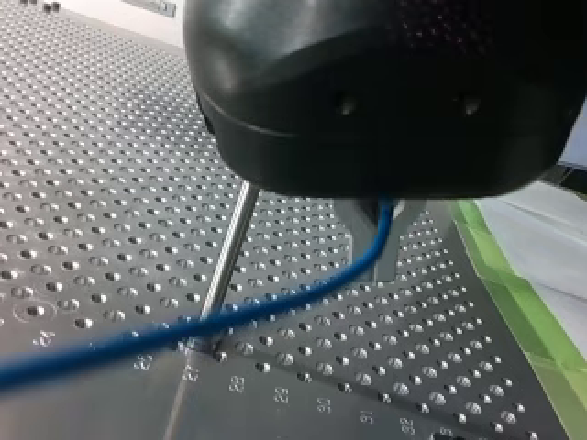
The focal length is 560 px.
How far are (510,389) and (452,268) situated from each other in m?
0.135

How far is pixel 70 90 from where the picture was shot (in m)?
0.508

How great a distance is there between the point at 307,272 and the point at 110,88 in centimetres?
31.3

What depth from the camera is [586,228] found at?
725mm

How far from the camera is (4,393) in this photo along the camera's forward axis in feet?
0.663

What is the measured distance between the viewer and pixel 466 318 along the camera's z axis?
36.0cm

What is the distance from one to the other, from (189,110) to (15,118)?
18.3 cm

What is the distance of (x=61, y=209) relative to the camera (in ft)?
1.065

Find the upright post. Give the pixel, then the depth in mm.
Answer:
(228, 261), 242 mm

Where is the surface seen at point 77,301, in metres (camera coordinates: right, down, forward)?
(-0.097, 0.037, 0.259)

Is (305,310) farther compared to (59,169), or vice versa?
(59,169)

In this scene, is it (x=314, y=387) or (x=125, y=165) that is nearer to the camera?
(x=314, y=387)

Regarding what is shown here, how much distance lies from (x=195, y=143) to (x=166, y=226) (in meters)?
0.162

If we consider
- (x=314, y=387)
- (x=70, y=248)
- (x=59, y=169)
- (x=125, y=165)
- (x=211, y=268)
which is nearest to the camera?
(x=314, y=387)

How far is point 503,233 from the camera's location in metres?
0.554

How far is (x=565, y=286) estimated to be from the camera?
1.548ft

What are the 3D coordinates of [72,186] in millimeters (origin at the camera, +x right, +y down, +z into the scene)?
(-135, -21, 354)

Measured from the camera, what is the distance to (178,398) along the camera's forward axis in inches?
8.81
